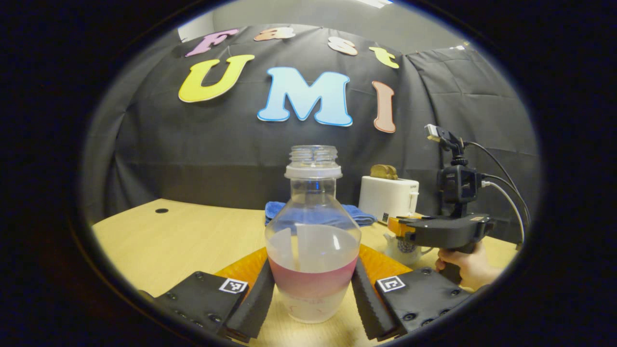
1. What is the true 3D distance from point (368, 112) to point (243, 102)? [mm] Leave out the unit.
537
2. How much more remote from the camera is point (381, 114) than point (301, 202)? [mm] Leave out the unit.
524
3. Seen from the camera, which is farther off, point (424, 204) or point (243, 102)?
point (424, 204)
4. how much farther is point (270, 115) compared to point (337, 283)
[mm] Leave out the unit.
449
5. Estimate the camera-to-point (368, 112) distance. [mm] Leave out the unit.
599
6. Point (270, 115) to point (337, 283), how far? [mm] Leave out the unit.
590
